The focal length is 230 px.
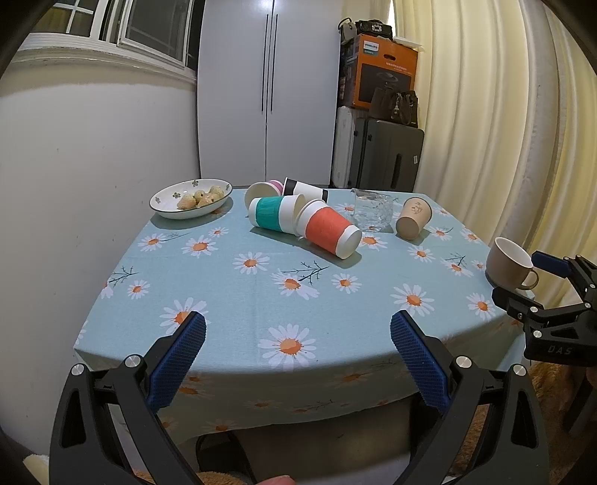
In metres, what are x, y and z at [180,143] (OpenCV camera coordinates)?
(-0.724, -0.644, 1.156)

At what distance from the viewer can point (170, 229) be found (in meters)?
0.41

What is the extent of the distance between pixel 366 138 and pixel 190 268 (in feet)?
4.11

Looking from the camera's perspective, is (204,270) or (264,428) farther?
(264,428)

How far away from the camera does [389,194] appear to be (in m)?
0.65

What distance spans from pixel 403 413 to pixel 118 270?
755 mm

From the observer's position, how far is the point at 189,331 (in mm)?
89

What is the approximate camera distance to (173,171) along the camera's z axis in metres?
1.10

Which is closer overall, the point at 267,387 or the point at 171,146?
the point at 267,387

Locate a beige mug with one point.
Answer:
[509, 263]

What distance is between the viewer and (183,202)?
0.46m

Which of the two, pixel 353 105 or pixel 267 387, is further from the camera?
pixel 353 105

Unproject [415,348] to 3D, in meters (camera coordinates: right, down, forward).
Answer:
(0.048, 0.041, 0.082)

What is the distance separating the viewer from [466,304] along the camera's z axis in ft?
0.93

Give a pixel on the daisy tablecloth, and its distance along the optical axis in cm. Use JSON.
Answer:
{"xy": [261, 299], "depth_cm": 28.6}

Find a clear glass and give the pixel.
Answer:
[371,215]

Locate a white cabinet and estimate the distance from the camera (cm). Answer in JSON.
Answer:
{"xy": [269, 93], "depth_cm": 131.1}

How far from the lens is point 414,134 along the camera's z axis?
111.2cm

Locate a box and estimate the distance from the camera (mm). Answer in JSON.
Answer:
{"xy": [384, 71], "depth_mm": 1053}

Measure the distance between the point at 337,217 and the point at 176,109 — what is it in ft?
4.13

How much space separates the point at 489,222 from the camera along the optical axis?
78.0 centimetres

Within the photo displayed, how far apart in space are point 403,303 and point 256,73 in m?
1.63
